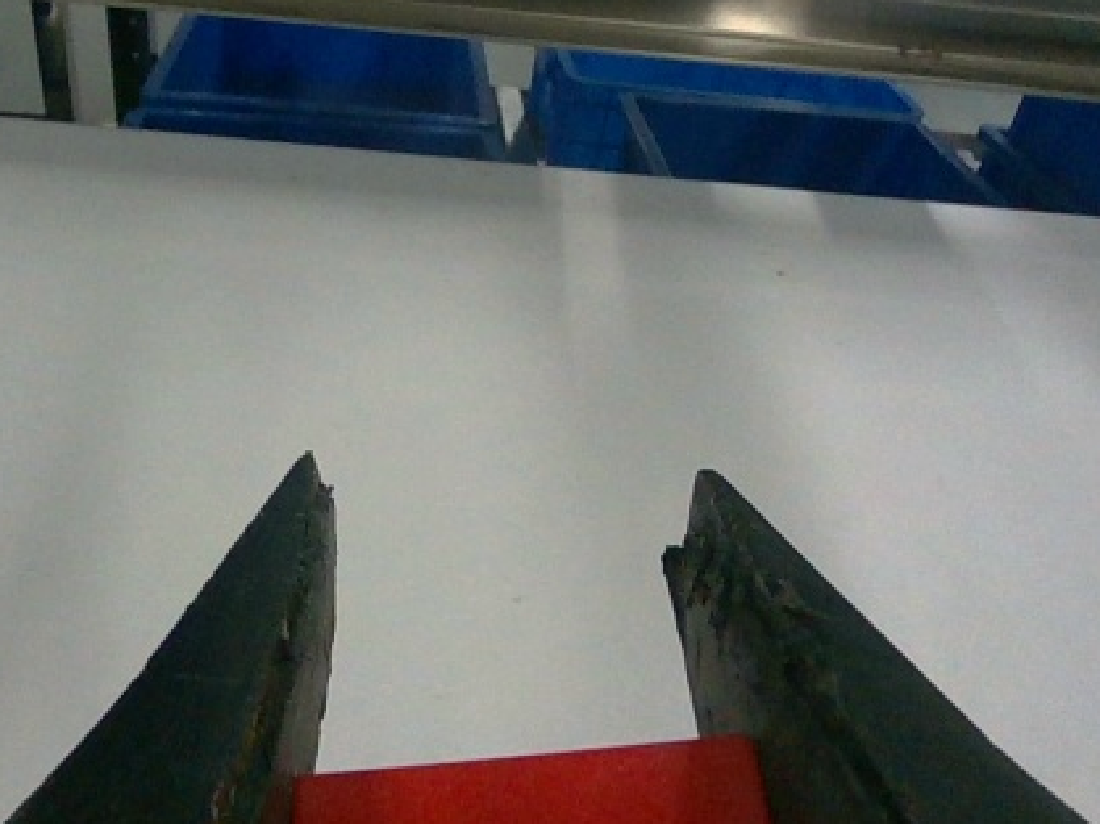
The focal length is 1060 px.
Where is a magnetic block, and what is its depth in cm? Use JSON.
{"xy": [519, 814], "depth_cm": 6.9}
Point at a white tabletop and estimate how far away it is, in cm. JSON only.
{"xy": [22, 296], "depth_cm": 39.1}
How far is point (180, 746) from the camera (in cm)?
6.6
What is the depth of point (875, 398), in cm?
39.7
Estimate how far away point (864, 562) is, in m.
0.341
